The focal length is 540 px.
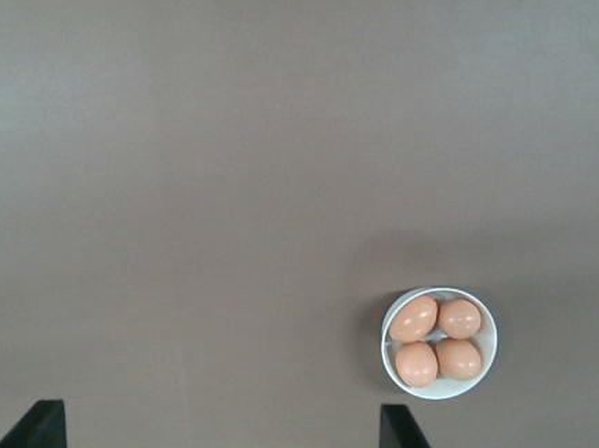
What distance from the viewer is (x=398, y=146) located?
559 millimetres

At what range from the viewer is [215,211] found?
1.813 ft

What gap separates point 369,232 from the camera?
57.0cm

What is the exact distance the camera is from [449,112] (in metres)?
0.56

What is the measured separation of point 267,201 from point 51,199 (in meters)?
0.22

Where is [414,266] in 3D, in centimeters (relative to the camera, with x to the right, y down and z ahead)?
(12.2, 4.6, 58.0)

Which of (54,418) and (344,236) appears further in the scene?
(344,236)

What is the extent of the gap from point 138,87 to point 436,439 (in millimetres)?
502

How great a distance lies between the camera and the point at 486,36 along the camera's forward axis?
0.55 m

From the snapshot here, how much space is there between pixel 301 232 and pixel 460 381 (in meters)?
0.22

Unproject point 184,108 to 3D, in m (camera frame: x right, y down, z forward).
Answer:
(-0.117, -0.117, 0.534)

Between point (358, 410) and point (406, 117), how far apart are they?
12.70 inches

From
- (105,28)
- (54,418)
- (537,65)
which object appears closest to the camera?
(54,418)

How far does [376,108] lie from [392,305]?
207 mm

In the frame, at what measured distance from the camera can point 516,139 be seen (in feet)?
1.86

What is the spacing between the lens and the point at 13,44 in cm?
50.9

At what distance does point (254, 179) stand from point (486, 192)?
24.4 centimetres

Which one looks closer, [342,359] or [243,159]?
[243,159]

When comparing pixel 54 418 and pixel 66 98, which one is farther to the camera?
pixel 66 98

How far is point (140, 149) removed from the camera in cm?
53.6

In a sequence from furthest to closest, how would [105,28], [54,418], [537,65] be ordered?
[537,65] > [105,28] > [54,418]

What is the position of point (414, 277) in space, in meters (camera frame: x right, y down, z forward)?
(0.122, 0.058, 0.582)

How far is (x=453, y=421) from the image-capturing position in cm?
61.1
